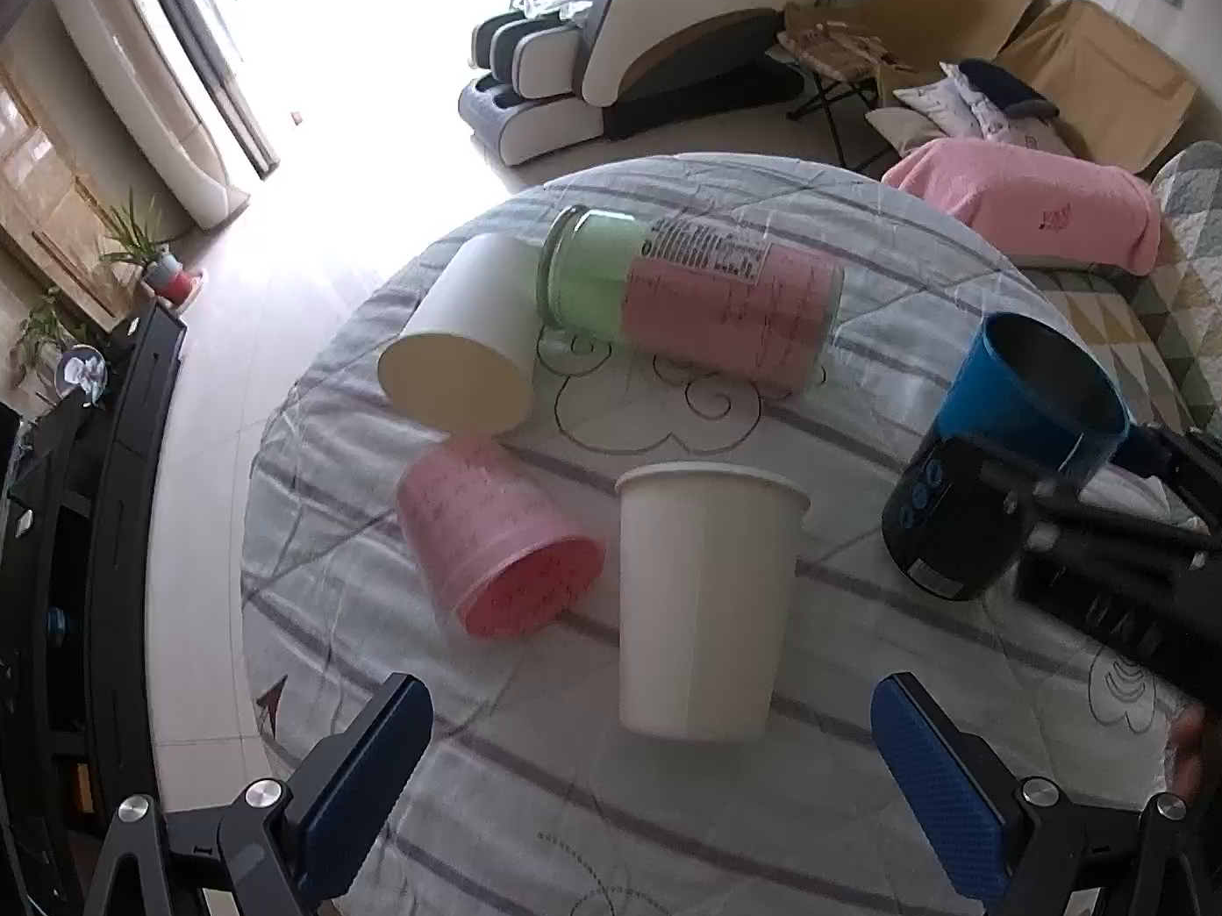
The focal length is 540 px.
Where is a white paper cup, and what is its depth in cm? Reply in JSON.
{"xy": [711, 537], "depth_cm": 16.9}
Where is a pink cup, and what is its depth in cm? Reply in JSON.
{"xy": [501, 557], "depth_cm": 17.0}
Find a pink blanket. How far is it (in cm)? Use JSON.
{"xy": [1027, 201], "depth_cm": 55.6}
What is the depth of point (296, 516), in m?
0.24
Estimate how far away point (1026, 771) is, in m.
0.18
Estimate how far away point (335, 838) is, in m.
0.07
